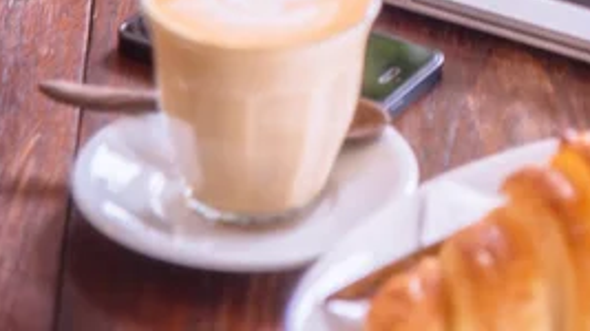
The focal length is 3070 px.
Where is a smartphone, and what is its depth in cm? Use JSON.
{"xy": [381, 65], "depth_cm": 130.6}
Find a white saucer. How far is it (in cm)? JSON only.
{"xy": [182, 237], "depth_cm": 118.4}
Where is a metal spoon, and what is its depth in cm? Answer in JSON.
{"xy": [149, 102], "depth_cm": 125.4}
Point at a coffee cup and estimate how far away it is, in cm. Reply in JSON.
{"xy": [257, 69], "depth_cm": 115.4}
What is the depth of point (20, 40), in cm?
132.8
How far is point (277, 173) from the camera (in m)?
1.18
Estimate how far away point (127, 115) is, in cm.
126.3
